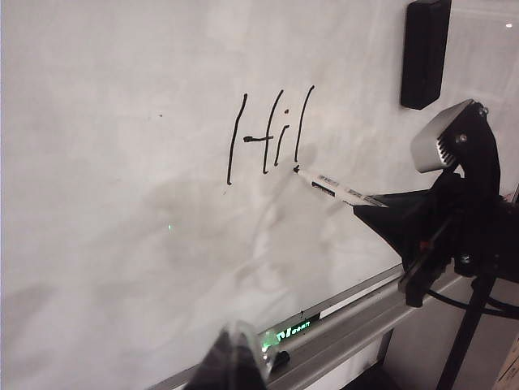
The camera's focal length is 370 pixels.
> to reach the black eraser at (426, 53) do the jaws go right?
Yes
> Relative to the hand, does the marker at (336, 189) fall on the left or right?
Right
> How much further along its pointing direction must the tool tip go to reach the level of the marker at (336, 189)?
Around 26.0 centimetres
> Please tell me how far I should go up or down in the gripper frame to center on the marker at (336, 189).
Down 9.3 centimetres
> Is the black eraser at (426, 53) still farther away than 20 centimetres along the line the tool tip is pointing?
Yes
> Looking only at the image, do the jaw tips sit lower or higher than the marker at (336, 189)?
Lower
